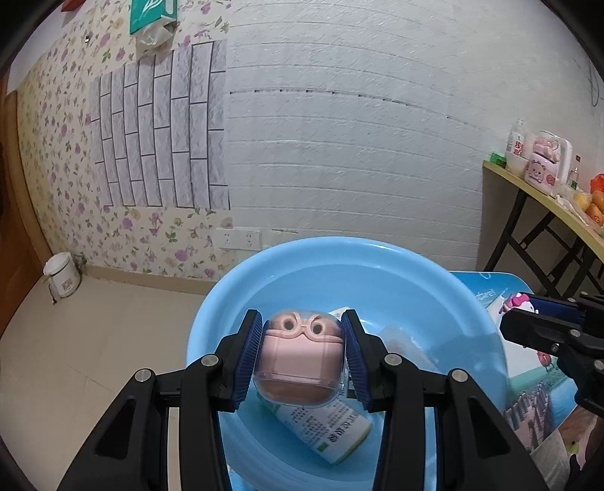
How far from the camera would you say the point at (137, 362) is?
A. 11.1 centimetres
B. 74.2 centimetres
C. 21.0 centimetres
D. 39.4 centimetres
B
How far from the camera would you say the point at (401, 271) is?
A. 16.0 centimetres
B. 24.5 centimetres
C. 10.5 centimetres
B
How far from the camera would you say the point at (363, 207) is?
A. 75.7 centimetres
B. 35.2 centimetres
A
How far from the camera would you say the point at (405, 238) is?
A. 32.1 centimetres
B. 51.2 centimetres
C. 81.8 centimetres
C
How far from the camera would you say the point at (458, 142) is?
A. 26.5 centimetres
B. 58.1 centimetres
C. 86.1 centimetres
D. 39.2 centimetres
B
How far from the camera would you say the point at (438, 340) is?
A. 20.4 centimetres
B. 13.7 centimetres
A
